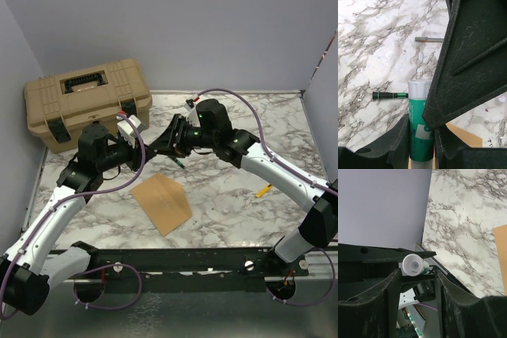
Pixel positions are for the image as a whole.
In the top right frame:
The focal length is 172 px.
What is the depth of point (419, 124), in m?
0.119
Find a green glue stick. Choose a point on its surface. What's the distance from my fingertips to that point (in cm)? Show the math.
Where the fingertips would meet: at (422, 118), depth ≈ 14.9 cm
Green glue stick: at (420, 117), depth ≈ 12.0 cm
Ahead = object depth - fingertip depth = 12.0 - 14.9 = -2.9 cm
Right of the fingertips ≈ -0.1 cm
Down from the fingertips ≈ -0.5 cm
Distance = √(ahead² + right² + down²) = √((-2.9)² + (-0.1)² + (-0.5)²) = 2.9 cm
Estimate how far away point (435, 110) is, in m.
0.108
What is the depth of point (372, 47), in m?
0.479
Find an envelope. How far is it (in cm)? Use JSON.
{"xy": [464, 136], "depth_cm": 40.4}
